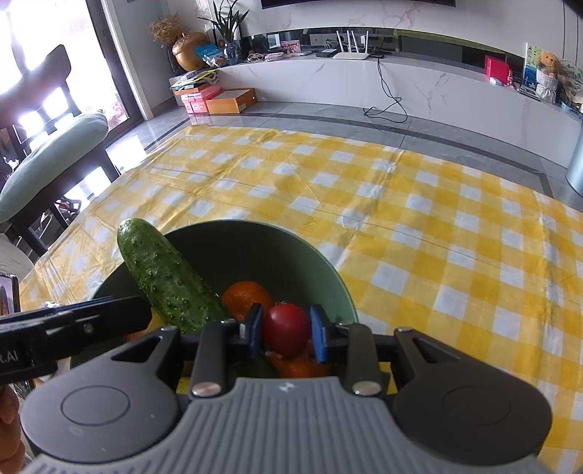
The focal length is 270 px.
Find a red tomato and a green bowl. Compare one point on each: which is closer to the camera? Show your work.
Red tomato: at (286, 325), depth ≈ 13.6 cm
Green bowl: at (227, 252), depth ≈ 21.4 cm
Compare the depths: 13.6 < 21.4
Closer to the camera: red tomato
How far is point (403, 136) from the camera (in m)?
1.178
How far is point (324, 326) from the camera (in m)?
0.105
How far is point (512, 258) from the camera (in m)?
0.219
